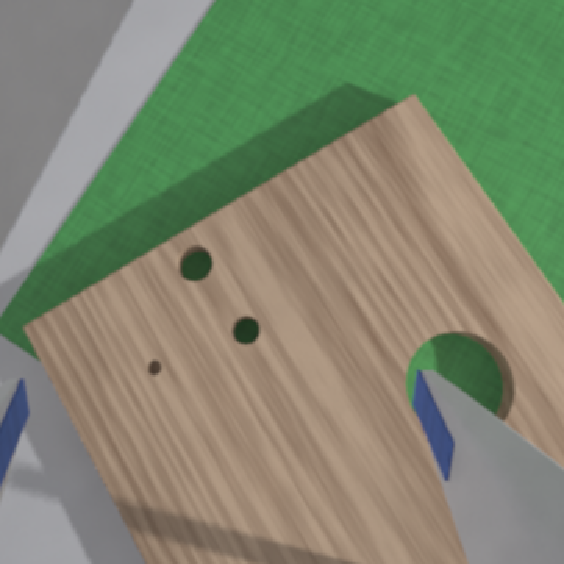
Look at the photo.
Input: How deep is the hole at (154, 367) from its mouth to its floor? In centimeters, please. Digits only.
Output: 0.5
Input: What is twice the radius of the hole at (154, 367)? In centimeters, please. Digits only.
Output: 0.6
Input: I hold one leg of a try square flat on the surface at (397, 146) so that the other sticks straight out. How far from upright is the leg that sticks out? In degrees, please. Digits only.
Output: 0
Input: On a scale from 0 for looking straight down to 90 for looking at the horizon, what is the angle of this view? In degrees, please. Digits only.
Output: 8
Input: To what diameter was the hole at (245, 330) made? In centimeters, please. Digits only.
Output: 1.1
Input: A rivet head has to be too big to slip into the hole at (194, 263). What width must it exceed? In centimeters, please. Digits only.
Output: 1.4
